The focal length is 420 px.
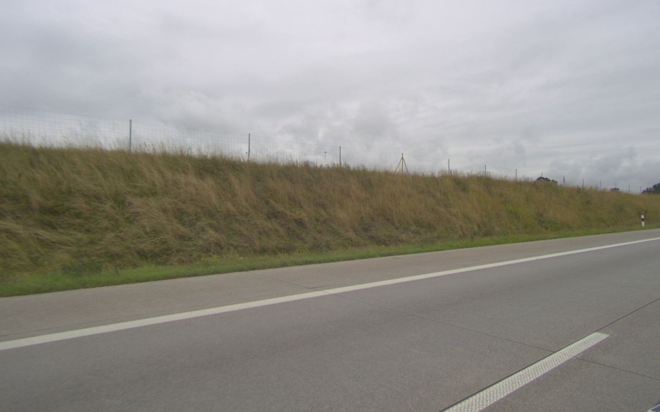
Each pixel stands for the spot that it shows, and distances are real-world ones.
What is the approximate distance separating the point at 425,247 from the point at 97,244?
988 centimetres

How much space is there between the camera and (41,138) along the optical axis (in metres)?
14.1

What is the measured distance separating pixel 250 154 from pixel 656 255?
15343mm

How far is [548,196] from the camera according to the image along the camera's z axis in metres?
33.5

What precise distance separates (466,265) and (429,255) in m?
2.00

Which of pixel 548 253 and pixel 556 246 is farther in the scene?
pixel 556 246

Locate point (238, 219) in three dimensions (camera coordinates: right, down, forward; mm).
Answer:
(-3258, 454, 14838)

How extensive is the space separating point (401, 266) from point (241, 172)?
9.84m

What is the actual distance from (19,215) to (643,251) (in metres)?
18.8

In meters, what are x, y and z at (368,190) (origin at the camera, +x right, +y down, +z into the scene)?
(1.97, -0.73, 21.11)

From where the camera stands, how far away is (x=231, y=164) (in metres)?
17.9

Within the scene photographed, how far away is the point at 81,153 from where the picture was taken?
14.3 meters

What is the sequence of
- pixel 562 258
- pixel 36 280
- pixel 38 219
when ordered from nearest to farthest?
pixel 36 280 → pixel 38 219 → pixel 562 258

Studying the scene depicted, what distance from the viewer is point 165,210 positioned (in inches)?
527

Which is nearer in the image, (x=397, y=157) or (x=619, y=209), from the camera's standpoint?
(x=397, y=157)

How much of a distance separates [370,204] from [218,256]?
9.42 m

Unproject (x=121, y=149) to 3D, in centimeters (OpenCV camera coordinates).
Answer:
(-772, -201, 1534)

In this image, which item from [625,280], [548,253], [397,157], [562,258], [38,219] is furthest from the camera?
[397,157]

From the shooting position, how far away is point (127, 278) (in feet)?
26.3

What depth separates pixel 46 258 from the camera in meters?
10.3

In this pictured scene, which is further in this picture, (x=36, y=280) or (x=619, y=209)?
(x=619, y=209)

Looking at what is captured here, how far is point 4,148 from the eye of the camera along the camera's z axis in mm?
13135

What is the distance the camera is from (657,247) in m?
15.4
